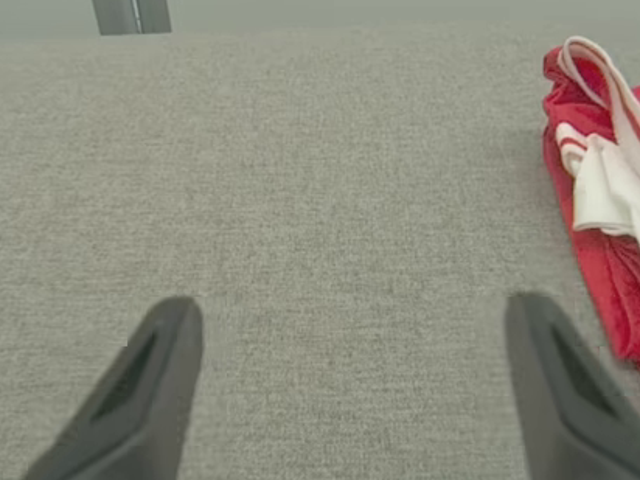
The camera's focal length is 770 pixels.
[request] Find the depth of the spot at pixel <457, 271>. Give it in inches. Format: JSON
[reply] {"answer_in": 10}
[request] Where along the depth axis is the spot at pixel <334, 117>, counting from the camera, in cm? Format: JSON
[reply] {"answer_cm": 34}
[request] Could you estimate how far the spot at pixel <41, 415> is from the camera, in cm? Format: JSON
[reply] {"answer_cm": 21}
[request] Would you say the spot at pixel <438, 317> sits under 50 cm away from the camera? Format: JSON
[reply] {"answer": true}
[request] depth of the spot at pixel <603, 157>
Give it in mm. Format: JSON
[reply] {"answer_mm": 259}
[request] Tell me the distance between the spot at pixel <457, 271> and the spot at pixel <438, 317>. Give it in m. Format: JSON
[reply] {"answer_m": 0.02}
